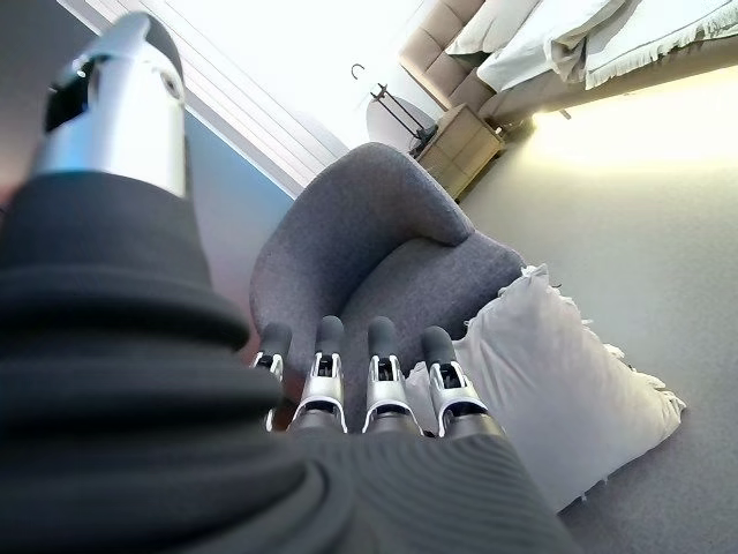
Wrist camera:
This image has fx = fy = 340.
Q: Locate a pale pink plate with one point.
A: I can't tell, because I don't see any pale pink plate.
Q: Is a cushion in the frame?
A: yes
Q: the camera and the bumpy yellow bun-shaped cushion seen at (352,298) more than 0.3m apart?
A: I can't spot any bumpy yellow bun-shaped cushion.
